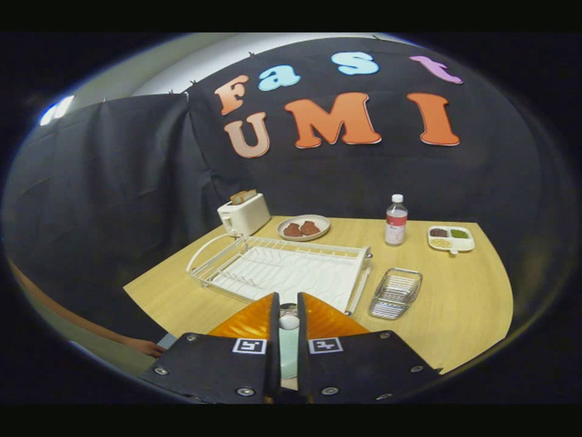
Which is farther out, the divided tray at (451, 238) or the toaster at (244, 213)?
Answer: It's the toaster.
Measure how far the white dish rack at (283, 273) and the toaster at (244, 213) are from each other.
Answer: Approximately 33.2 cm.
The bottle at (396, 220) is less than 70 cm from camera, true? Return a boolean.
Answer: true
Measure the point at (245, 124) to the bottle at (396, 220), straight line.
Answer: My estimate is 80.3 cm.
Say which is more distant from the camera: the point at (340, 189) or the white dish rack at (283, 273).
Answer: The point at (340, 189) is more distant.
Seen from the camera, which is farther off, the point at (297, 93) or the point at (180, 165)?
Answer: The farther one is the point at (180, 165).
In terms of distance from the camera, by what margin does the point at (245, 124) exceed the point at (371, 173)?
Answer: It's 15.4 cm farther away.
